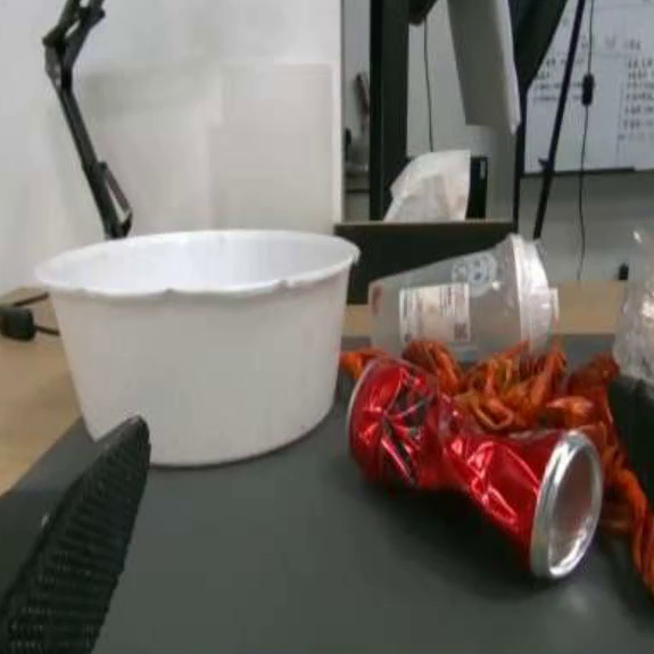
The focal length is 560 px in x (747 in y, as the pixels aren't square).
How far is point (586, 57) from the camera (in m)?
2.255
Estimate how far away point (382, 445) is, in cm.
30.5
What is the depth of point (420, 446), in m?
0.292
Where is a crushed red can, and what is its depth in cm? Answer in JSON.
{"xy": [535, 482], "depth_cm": 23.7}
